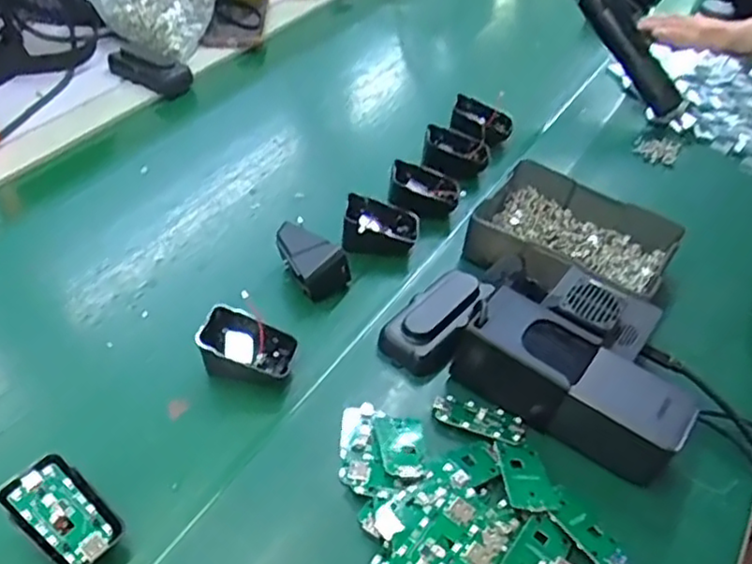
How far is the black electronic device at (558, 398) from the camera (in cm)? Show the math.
Opposite edges: (468, 324), (684, 445)
True size ≈ 17.3 cm
Apparent size = √((684 - 468)² + (445 - 324)²) = 248 px
Focal length ≈ 670 px
Depth = focal length × true size / apparent size = 670 × 17.3 / 248 = 46.7 cm
